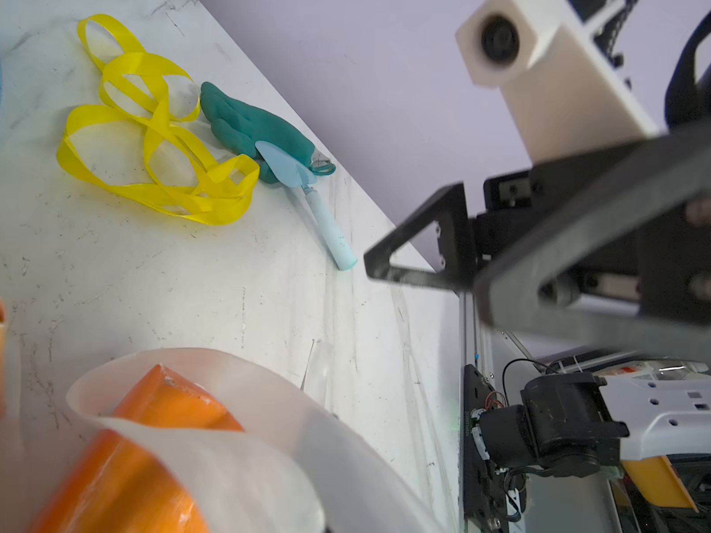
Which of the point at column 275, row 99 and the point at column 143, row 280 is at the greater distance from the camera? The point at column 275, row 99.
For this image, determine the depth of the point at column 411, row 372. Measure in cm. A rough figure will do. 40 cm.
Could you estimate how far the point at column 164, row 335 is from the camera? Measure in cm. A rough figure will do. 21 cm.
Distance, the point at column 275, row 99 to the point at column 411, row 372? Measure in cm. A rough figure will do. 44 cm.
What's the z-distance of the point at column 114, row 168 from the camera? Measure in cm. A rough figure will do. 23 cm.
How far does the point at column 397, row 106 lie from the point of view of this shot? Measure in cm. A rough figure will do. 53 cm.
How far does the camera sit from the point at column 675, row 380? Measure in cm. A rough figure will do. 35 cm.
